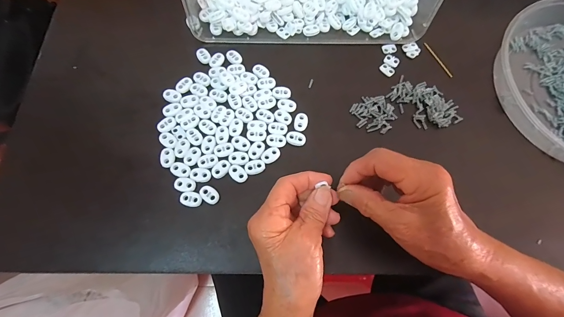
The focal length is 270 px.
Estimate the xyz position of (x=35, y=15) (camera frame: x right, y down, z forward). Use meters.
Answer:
(-0.523, -0.303, 0.577)

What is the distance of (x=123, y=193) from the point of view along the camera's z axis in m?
0.29

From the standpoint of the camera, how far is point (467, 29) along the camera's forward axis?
35.4 centimetres

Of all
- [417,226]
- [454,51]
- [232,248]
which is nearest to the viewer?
[417,226]

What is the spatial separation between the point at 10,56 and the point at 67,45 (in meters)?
0.31

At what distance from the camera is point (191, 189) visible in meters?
0.29

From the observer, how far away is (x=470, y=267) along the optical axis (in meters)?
0.20

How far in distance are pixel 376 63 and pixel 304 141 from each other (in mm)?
149

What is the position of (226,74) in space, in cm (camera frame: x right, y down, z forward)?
(-6.7, -10.2, 33.4)

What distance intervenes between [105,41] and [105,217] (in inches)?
9.14

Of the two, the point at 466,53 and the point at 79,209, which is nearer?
the point at 79,209

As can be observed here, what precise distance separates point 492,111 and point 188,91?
37.2 centimetres

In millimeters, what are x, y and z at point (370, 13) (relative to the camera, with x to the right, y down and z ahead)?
(115, -189, 358)

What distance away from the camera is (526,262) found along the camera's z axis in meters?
0.22

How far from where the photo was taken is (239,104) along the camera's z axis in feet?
1.08

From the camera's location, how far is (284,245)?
20.9cm

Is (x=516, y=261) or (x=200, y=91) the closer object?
(x=516, y=261)

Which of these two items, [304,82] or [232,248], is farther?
[304,82]

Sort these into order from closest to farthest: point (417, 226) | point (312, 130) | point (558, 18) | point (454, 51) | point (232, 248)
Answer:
1. point (417, 226)
2. point (232, 248)
3. point (312, 130)
4. point (454, 51)
5. point (558, 18)

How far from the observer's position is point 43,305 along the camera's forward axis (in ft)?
1.34

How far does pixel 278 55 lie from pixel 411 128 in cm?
18.9

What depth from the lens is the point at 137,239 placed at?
27.1 centimetres

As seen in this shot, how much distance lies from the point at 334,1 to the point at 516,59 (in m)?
0.25
